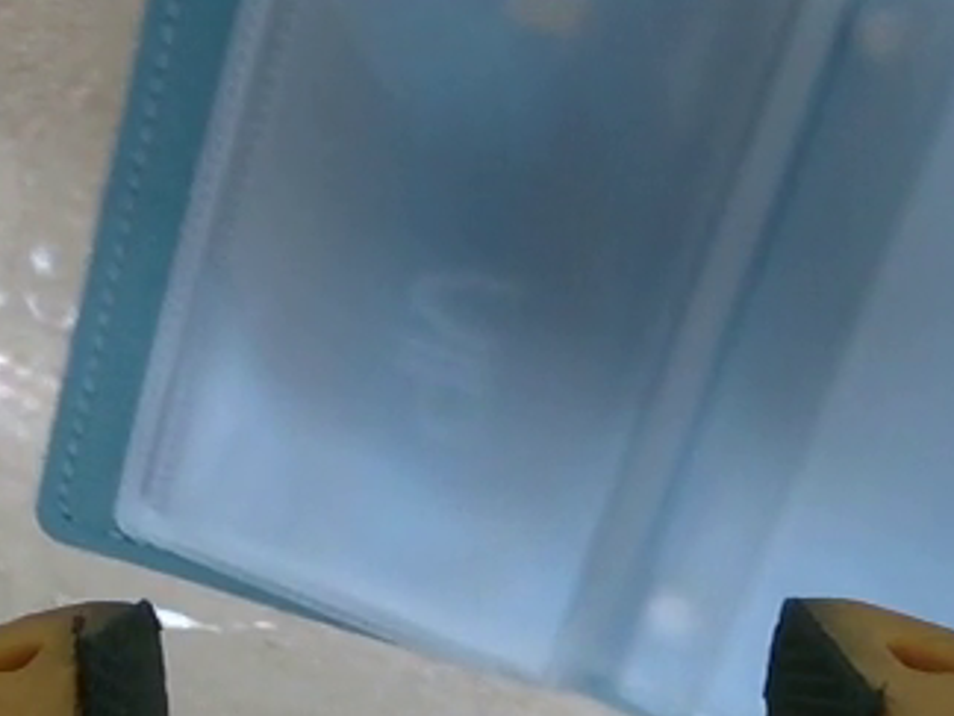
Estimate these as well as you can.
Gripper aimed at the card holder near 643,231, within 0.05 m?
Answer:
Yes
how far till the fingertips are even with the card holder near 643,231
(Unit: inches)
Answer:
1.9 in or so.
